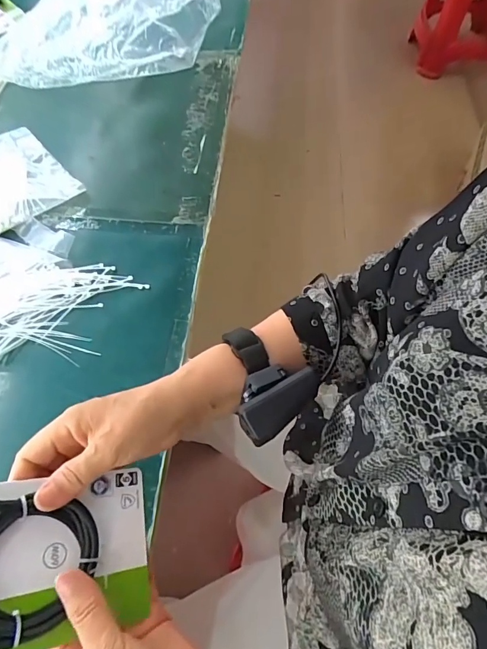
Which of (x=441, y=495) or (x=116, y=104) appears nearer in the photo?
(x=441, y=495)

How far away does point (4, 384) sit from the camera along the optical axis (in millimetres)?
431

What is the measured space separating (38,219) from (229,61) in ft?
1.416

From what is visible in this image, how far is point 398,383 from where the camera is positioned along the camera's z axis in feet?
0.808

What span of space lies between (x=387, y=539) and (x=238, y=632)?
1.112ft

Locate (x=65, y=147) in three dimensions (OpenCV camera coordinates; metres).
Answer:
(-0.265, -0.264, 0.591)

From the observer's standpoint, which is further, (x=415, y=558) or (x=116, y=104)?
(x=116, y=104)

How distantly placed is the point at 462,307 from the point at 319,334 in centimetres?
14.7

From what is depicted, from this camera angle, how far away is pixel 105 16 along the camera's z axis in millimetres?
699

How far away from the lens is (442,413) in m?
0.218

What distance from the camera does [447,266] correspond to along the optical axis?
0.261 m

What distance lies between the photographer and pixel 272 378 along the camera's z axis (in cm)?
33.0

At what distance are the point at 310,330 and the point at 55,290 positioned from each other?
30.3 cm

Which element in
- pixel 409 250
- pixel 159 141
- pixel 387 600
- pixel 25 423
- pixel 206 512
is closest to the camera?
pixel 387 600

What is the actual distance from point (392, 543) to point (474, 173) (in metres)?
1.228

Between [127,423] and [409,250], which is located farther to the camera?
[409,250]

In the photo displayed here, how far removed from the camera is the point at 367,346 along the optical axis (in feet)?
1.180

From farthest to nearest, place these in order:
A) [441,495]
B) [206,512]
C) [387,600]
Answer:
[206,512] → [387,600] → [441,495]

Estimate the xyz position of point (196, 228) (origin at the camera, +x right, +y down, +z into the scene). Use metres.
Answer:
(-0.060, -0.123, 0.515)

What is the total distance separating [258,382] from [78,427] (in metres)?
0.137

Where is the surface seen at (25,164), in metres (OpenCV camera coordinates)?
(-0.315, -0.232, 0.573)

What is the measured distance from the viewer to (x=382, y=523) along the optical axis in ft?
0.854

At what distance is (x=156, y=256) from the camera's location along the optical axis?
0.498 m
